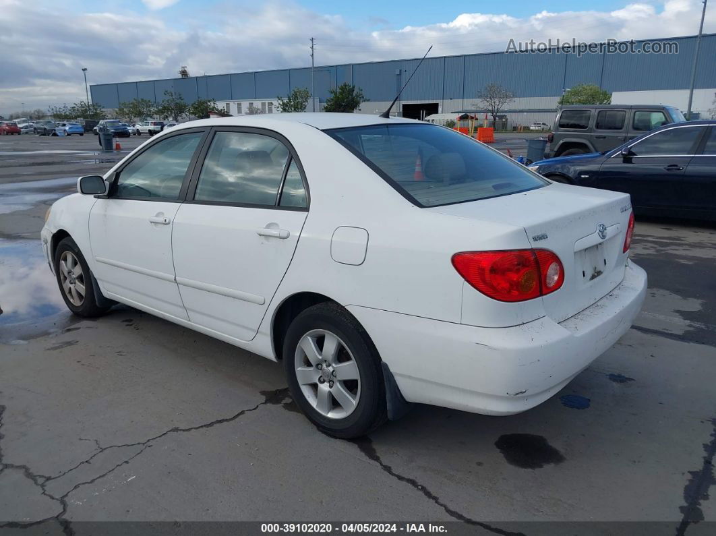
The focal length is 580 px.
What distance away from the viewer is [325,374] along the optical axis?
306cm

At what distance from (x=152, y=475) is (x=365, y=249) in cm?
149

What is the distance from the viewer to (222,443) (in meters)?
3.08

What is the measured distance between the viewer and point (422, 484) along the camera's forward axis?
2729 mm

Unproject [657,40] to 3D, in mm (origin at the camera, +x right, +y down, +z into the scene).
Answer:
(29826, -22613, 58000)

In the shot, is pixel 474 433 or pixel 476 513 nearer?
pixel 476 513

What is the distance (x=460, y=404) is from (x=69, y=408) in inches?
92.3

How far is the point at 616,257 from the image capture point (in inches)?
128

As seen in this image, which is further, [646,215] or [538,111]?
[538,111]

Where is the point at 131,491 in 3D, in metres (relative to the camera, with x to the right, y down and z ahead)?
(-1.04, 1.03, 2.69)

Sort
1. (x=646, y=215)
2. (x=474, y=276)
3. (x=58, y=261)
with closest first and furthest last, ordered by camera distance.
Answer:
(x=474, y=276), (x=58, y=261), (x=646, y=215)

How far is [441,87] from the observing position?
73062 millimetres

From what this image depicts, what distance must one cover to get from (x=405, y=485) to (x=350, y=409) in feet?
1.54

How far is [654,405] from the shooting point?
343 centimetres

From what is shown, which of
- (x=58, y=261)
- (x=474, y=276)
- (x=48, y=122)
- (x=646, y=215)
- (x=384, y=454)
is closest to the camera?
(x=474, y=276)

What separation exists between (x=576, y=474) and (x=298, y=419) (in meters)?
1.49

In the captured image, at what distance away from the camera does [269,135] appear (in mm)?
3420

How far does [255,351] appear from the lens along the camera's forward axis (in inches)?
136

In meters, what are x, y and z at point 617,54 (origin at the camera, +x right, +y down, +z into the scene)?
(27.32, -22.39, 61.25)

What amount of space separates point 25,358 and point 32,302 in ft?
4.80

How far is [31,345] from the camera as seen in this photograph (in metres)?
4.45

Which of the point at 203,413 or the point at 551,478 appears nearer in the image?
the point at 551,478

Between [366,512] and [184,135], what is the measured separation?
2.74 metres
